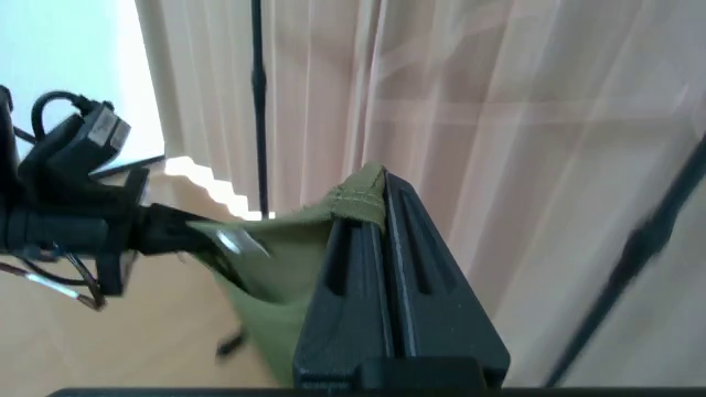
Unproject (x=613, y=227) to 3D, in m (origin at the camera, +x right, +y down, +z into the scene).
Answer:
(0.504, 0.054, 0.686)

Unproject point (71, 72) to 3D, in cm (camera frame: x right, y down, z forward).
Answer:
(-118.5, -53.7, 148.4)

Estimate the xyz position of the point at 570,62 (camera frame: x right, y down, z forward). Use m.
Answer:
(0.372, -0.235, 0.605)

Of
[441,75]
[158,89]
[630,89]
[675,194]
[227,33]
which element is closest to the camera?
[675,194]

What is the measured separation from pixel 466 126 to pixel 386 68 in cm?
22.1

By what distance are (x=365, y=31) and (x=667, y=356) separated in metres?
0.93

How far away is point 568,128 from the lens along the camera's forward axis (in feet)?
2.15

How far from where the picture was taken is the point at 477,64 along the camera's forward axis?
69.2cm

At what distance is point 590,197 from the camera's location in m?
0.69

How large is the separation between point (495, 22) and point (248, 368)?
1033 mm

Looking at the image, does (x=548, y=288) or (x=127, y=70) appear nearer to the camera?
(x=548, y=288)

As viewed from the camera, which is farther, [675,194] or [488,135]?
[488,135]

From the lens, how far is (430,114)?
798 millimetres

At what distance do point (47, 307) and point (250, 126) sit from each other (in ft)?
2.88

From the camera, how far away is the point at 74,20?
1.40 m

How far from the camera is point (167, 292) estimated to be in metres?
1.20

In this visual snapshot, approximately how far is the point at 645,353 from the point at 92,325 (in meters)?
1.47

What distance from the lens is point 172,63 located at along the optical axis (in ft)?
4.20

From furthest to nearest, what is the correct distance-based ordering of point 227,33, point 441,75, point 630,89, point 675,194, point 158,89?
point 158,89
point 227,33
point 441,75
point 630,89
point 675,194

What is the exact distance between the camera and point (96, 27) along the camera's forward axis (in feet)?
4.73

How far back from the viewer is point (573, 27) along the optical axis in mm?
581

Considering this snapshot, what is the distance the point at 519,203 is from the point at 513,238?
9.4 centimetres

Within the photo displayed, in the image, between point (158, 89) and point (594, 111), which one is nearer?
point (594, 111)
